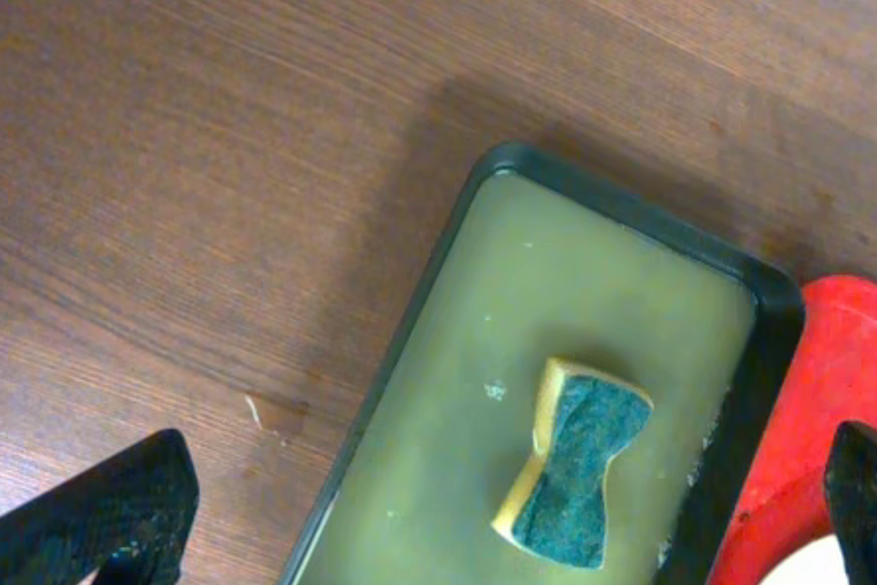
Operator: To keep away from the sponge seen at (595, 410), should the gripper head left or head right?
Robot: left
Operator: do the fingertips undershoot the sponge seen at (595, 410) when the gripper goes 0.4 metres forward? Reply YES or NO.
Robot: NO
